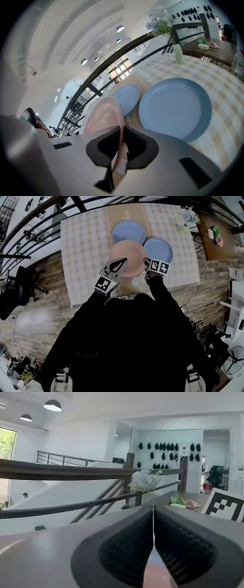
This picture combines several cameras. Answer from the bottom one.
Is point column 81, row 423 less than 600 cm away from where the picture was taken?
Yes
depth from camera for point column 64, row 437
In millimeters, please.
5522 mm
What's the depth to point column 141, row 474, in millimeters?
647 mm
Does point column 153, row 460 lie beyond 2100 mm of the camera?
Yes
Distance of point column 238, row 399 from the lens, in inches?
67.8 in
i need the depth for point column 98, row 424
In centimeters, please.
432.9 cm
